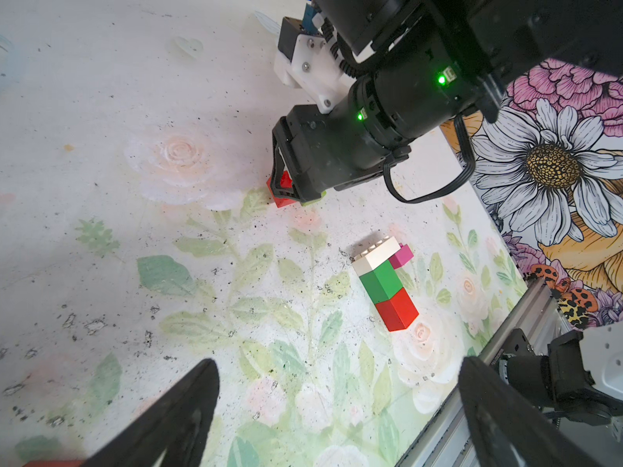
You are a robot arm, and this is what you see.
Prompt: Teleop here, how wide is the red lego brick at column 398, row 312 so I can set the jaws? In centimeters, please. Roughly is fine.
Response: roughly 4 cm

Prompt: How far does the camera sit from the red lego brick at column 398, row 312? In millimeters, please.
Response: roughly 321 mm

